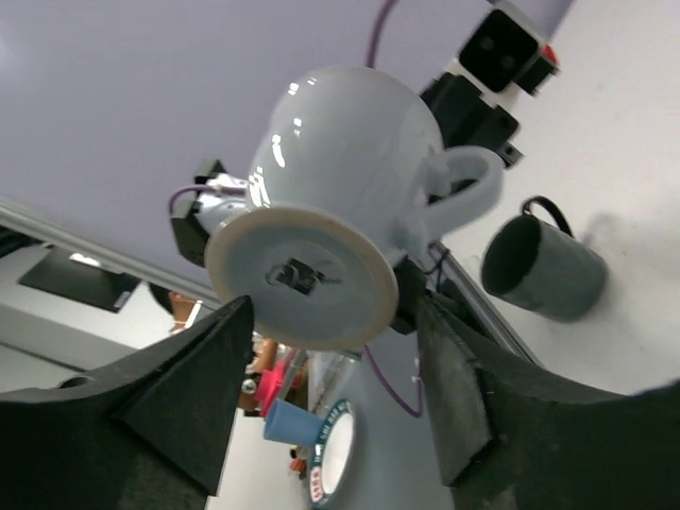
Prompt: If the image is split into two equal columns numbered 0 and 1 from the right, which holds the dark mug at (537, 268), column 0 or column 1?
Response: column 0

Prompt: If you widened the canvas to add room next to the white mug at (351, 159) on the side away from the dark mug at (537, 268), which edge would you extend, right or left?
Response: left

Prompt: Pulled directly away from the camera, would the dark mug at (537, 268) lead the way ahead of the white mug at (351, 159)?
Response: yes

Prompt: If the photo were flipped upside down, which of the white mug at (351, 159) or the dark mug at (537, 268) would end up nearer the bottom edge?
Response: the white mug

